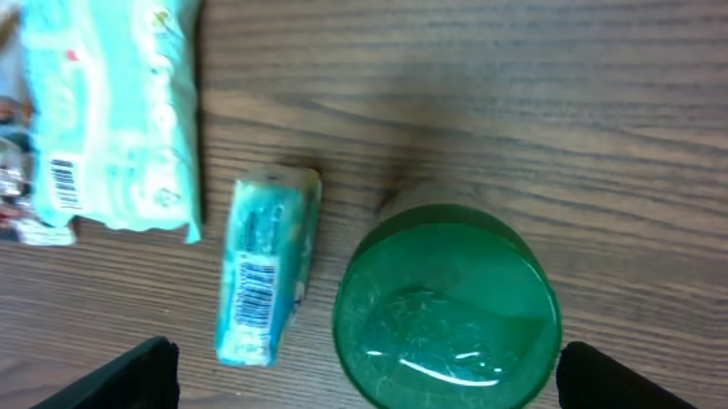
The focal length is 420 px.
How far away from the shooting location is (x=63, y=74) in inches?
7.35

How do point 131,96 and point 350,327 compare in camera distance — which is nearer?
point 350,327

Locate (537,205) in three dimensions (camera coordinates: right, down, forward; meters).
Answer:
(0.080, 0.001, 0.190)

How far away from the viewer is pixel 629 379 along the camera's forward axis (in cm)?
7.1

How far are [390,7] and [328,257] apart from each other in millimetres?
119

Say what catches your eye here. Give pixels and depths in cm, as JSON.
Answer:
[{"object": "jar", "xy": [446, 316], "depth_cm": 11.8}]

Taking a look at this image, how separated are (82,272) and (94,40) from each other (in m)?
0.126

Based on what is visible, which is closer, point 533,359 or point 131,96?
point 533,359

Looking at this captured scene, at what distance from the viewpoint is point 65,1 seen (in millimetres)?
176

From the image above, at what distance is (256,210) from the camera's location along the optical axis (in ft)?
0.511

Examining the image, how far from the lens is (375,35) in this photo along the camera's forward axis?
187 millimetres

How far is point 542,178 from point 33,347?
29.6 centimetres

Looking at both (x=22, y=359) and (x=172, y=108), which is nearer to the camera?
(x=172, y=108)

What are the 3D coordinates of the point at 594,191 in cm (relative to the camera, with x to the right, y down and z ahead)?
(10.4, -0.6, 18.5)

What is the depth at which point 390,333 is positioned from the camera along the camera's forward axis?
121 millimetres

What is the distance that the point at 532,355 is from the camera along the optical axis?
116 mm

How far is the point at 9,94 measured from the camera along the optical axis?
19.1 cm

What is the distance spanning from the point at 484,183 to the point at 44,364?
0.886 ft
